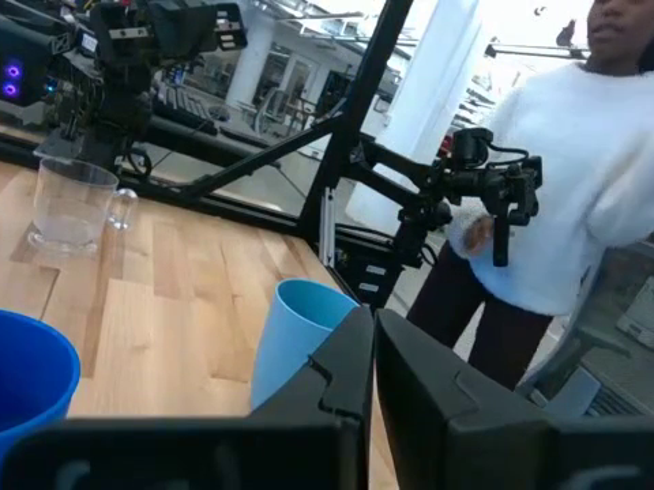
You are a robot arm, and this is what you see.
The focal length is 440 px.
Looking through the camera, pixel column 300, row 351 is about 32.3 cm away.
Looking through the camera, pixel column 499, row 398 is about 6.2 cm away.
The distance from the camera to pixel column 518, row 34 is 398.1 cm.
